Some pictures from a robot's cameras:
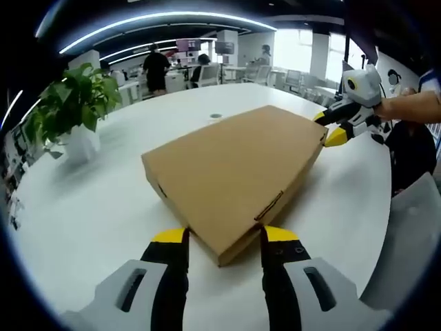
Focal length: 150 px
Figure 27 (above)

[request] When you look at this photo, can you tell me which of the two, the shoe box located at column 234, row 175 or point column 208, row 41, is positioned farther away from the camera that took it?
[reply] point column 208, row 41
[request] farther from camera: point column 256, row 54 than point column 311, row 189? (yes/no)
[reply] Yes.
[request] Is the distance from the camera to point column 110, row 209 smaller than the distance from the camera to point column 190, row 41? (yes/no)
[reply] Yes.
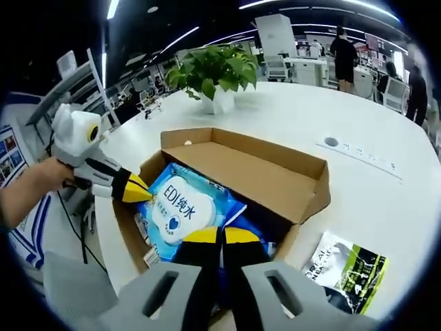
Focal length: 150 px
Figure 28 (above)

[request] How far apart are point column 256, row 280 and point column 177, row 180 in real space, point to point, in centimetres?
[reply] 16.8
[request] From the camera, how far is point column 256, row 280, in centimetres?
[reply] 4.6
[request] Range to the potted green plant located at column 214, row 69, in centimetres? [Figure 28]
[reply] 44.2
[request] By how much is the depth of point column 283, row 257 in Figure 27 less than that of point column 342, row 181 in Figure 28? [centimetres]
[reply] 14.6
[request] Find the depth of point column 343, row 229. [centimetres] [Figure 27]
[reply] 16.6
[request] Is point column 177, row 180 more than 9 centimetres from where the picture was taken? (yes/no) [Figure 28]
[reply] Yes.
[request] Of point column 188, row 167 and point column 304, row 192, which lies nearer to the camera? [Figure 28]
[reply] point column 304, row 192
